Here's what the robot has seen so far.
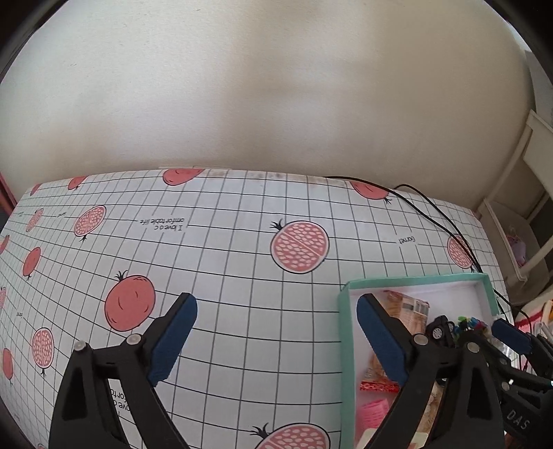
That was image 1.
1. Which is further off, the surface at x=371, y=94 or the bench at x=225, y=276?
The more distant is the surface at x=371, y=94.
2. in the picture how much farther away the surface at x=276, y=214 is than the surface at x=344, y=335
The gap is 9.4 centimetres.
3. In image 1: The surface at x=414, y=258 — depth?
Roughly 22.3 centimetres.
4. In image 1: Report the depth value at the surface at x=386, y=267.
21.5 centimetres, roughly.
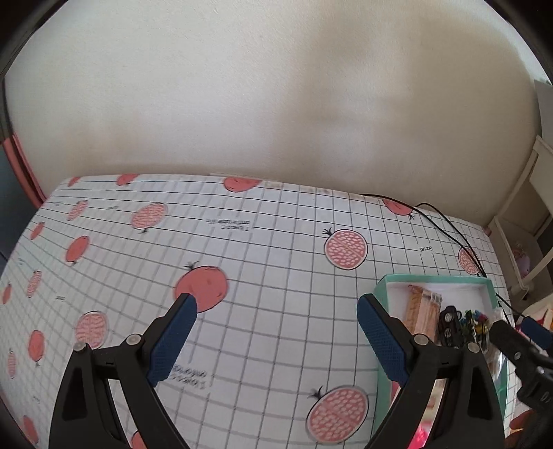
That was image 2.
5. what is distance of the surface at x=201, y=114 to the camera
Around 34.9 centimetres.
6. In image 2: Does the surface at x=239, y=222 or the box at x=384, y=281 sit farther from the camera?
I'd go with the surface at x=239, y=222.
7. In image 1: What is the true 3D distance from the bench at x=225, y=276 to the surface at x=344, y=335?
Straight line: 12.4 centimetres.
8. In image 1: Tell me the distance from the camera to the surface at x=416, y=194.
Its depth is about 29.5 centimetres.
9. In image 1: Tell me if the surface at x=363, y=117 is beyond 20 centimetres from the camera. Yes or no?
yes
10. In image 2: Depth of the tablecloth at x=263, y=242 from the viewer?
It's about 28.4 centimetres away.
